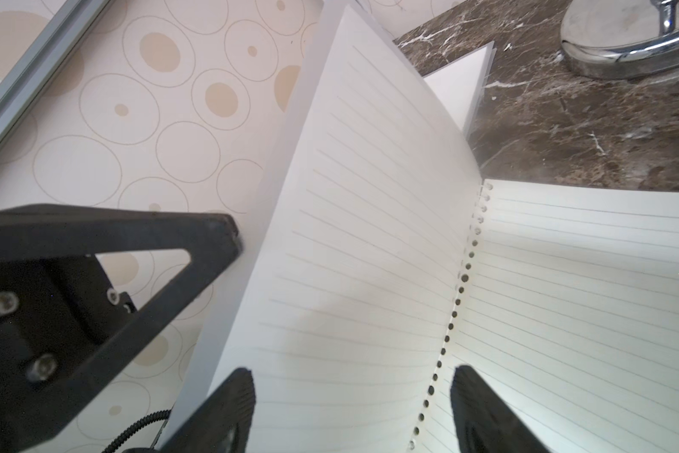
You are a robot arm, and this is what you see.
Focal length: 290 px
- the small notebook left-right offset from the gripper axis (centimeters): 3 to the right
- the page at (609,323) approach depth from fingertips (centimeters): 6
- the page at (609,323) left/right of gripper: right
